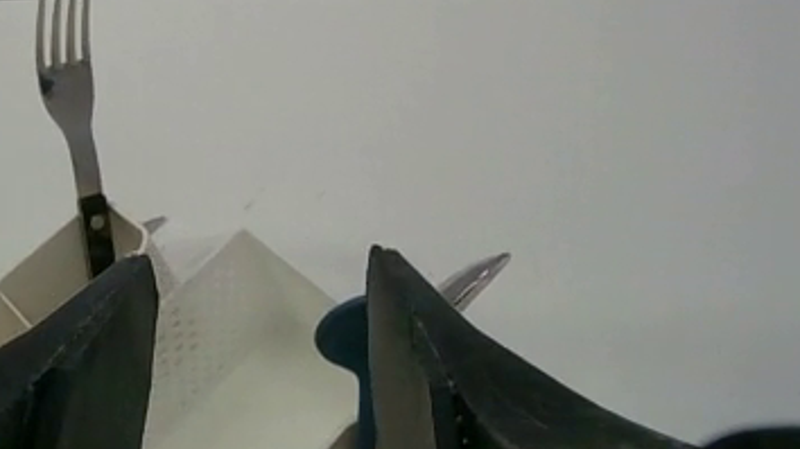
Question: Give the lateral move that would center the gripper on the dark-handled fork at pixel (64, 75).
Answer: From here, 9.0 cm left.

Question: What's the approach distance from the fingertips to the dark-handled fork at pixel (64, 75)?
Answer: 18.8 cm in the pointing direction.

